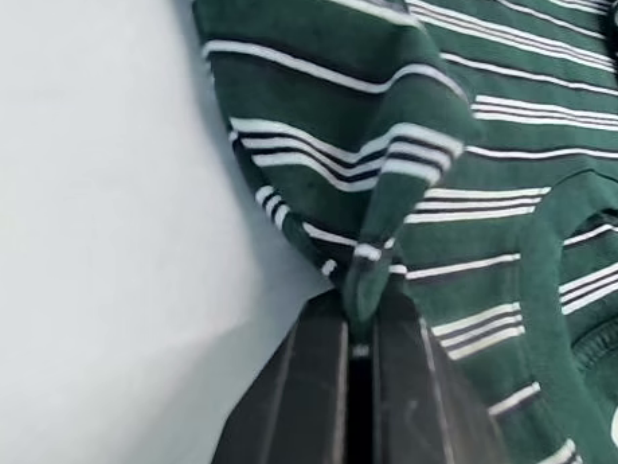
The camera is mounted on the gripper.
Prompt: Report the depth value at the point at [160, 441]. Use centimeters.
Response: Depth: 7.9 cm.

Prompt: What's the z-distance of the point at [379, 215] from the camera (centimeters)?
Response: About 8.6 cm from the camera.

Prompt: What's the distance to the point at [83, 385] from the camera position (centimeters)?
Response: It's about 7.8 cm away.

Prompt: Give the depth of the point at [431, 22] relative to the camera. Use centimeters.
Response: Somewhere near 14.9 cm.

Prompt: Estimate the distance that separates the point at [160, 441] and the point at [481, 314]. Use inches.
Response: Estimated: 3.4 in.

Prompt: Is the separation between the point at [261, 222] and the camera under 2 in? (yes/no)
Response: no

